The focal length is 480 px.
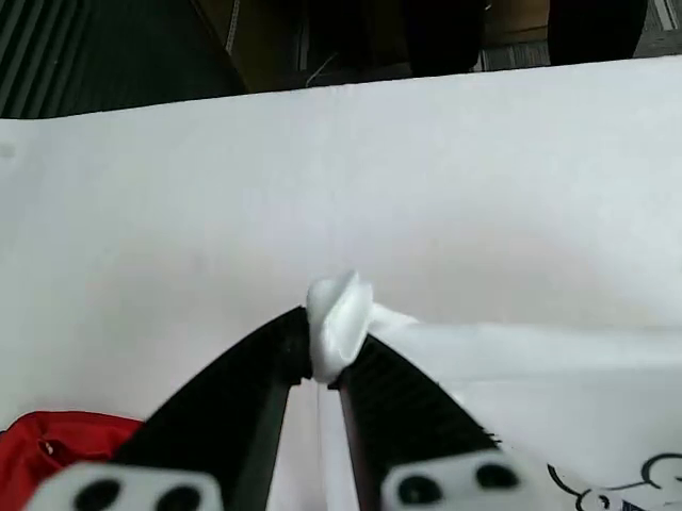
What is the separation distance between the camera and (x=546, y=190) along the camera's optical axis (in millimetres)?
359

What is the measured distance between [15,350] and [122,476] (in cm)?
39.1

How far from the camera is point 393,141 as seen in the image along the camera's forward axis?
40.1 centimetres

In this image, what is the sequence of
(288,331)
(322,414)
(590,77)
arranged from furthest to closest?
1. (590,77)
2. (322,414)
3. (288,331)

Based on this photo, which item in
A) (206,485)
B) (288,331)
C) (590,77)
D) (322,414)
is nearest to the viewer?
(206,485)

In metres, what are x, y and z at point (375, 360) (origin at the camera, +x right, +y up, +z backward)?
(0.008, -0.026, -0.117)

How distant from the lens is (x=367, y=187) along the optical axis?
388 millimetres

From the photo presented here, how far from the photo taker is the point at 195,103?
0.461 metres

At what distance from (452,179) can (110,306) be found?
29.0 cm

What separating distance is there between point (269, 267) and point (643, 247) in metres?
0.267

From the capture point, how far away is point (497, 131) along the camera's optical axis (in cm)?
38.7

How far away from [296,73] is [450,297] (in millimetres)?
1577

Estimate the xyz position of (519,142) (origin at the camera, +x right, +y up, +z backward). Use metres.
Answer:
(0.140, 0.089, -0.379)

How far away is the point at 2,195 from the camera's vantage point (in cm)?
45.7

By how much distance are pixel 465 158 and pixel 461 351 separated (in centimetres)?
23.6

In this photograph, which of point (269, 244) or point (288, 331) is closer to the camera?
point (288, 331)

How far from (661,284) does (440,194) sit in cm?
15.9

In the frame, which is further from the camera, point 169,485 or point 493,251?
point 493,251

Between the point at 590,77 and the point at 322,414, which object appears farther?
the point at 590,77

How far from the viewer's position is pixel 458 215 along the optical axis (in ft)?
1.193

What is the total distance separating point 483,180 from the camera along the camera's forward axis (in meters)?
0.372

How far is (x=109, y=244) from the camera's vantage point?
1.349 ft

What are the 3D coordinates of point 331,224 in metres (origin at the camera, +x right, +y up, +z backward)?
(-0.007, 0.024, -0.381)
